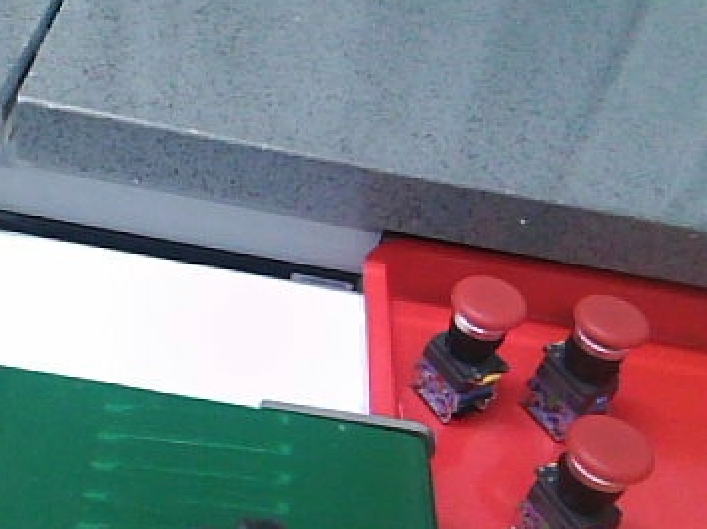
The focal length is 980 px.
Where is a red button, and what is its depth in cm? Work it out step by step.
Location: (610, 454)
Edge pixels: (590, 416), (625, 485)
Apparent size = √((625 − 590)² + (485 − 416)²) = 77 px
Actual size ≈ 3.4 cm
Distance from the camera = focal length × actual size / apparent size = 980 × 3.4 / 77 = 43.3 cm
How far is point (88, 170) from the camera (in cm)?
55.0
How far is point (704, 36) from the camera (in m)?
0.74
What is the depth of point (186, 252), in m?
0.60
